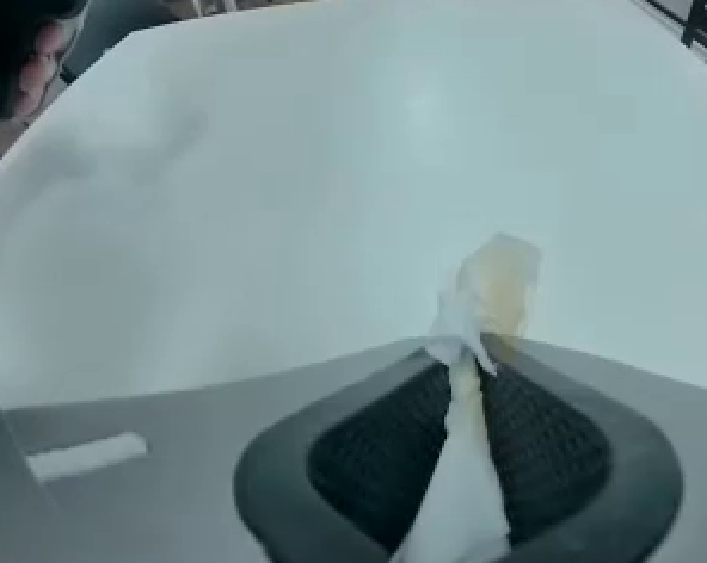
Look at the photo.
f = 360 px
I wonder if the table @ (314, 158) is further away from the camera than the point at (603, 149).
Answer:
Yes
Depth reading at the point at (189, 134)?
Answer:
8.6 inches
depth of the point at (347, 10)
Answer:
10.9 inches
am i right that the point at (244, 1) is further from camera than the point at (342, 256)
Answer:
Yes
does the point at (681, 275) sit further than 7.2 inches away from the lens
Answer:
No
